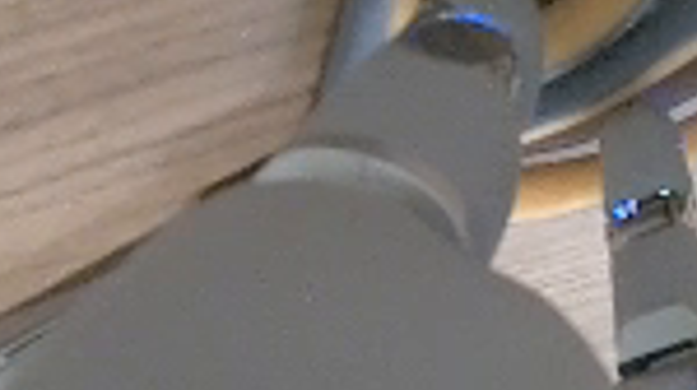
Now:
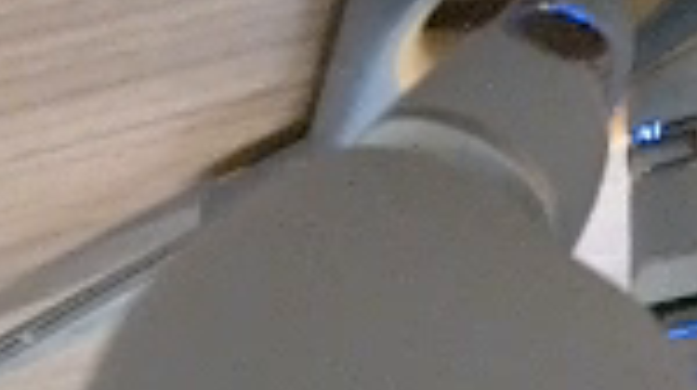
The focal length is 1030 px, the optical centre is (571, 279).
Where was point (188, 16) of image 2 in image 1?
[93, 33]
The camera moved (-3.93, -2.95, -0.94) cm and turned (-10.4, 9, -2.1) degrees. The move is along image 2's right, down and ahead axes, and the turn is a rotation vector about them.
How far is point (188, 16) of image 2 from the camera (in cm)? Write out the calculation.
Match in image 1: (93, 33)
Lens distortion: small, but non-square pixels can throw off triangulation
Depth ≈ 14.1 cm
